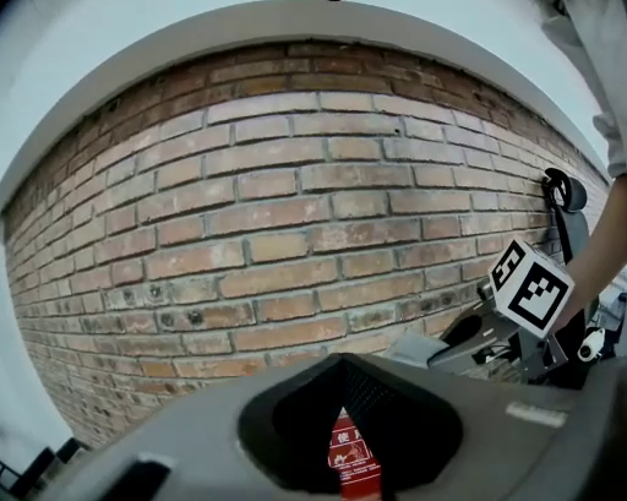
Tell me the distance from the viewpoint to the spot at <393, 268>. Roughly is fine.
around 0.36 meters
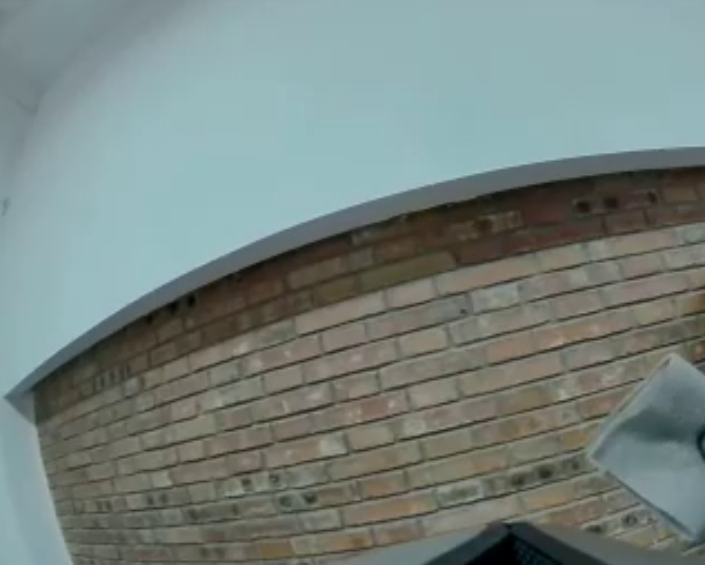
Tell me the distance from the viewpoint to the spot at <423, 363>. Roughly is fine.
around 0.72 meters
